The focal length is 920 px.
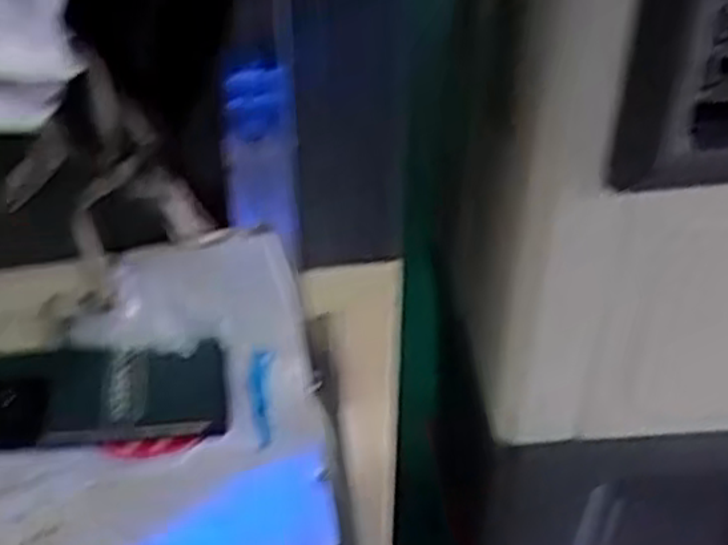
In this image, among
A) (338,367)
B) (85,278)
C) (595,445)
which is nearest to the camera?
(85,278)

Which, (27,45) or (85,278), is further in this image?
(85,278)

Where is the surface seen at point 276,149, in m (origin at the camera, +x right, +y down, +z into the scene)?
(-0.079, -0.106, 0.810)

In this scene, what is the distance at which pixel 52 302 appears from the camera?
0.593m

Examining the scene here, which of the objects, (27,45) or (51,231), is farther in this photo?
(51,231)

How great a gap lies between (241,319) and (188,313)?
1.34 inches

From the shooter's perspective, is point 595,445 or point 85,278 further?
point 595,445

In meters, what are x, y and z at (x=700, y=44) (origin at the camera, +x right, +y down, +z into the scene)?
(0.212, -0.146, 0.670)

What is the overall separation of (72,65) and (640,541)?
2.710 ft

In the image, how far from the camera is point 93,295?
58.7 cm

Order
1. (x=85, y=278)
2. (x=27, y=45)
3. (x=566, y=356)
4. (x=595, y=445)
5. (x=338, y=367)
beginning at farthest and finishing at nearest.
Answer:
1. (x=595, y=445)
2. (x=566, y=356)
3. (x=338, y=367)
4. (x=85, y=278)
5. (x=27, y=45)

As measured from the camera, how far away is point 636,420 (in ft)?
2.876

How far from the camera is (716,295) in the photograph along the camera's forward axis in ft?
2.628

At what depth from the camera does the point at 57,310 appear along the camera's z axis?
0.585m

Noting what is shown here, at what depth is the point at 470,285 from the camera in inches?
41.40

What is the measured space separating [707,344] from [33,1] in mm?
646

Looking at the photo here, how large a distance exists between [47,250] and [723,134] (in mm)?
479

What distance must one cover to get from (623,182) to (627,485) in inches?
14.09

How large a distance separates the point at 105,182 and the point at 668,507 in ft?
2.336

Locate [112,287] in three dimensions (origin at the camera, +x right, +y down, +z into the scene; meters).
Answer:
(-0.163, 0.009, 0.581)

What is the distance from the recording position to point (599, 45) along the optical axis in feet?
2.237

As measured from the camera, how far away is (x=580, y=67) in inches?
27.26

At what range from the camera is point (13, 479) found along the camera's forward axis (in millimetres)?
513
